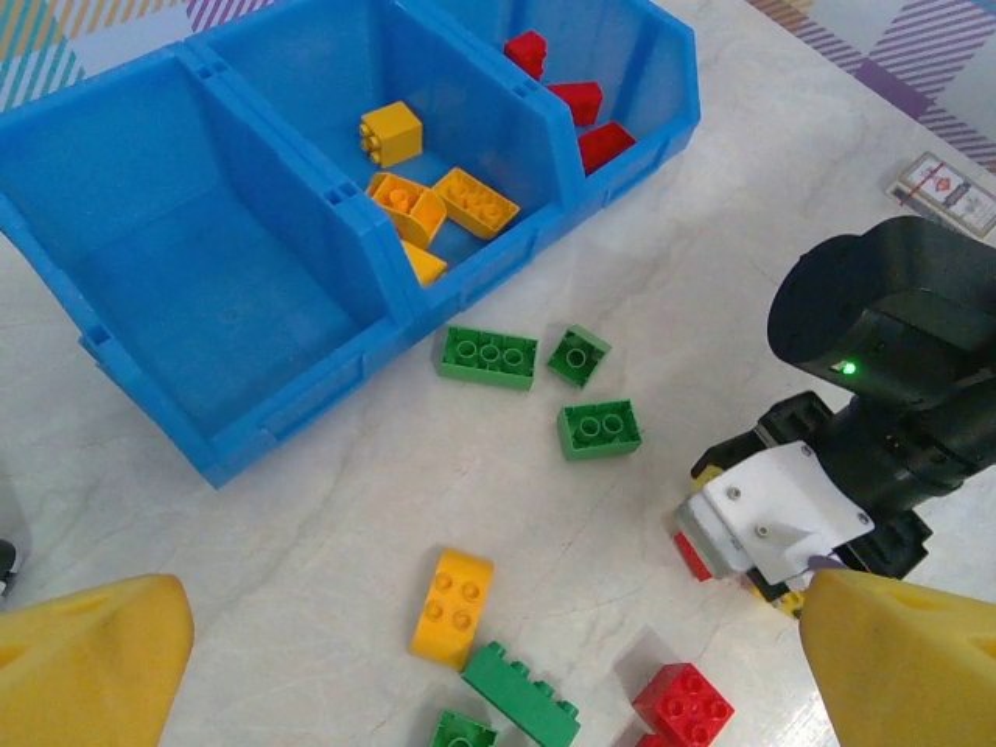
The red lego at (679,704) is offset from the yellow brick at (458,592), in the camera's directions, by 12 cm right, 5 cm down and 3 cm back.
The correct sideways move for the gripper to line up with the green brick at (548,719) is to the right.
In image terms, the vertical direction the yellow brick at (458,592) must move to reach the green brick at (548,719) is down.
